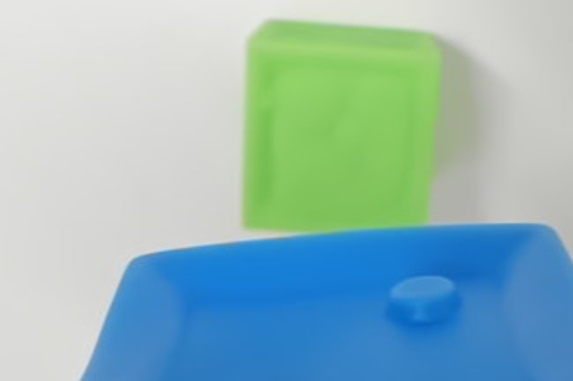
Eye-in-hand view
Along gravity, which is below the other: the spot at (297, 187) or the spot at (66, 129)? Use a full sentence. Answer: The one that's lower is the spot at (66, 129).
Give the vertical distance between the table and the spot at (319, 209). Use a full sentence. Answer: The spot at (319, 209) is 4.7 centimeters above the table.
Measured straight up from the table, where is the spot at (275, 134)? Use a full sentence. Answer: The spot at (275, 134) is 4.7 centimeters above the table.
